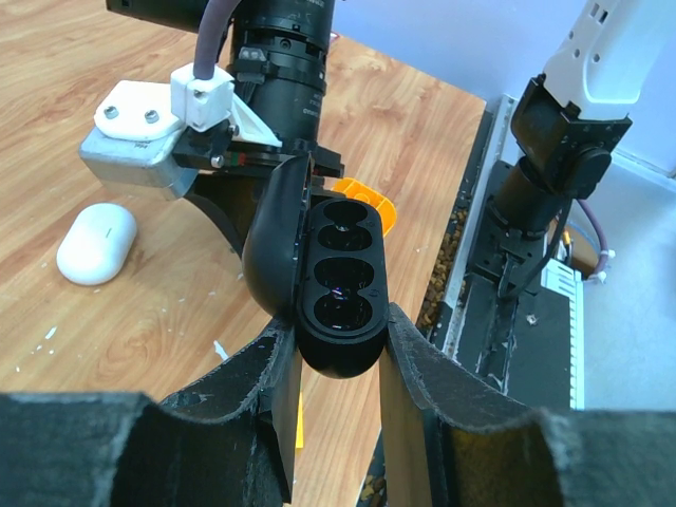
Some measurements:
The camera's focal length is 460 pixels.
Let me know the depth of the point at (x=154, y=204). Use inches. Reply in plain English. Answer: The depth is 14.5 inches.
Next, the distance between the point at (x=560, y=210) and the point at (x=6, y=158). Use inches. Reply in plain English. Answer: I'd say 19.1 inches.
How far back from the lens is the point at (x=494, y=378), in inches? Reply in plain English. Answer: Around 13.6 inches.
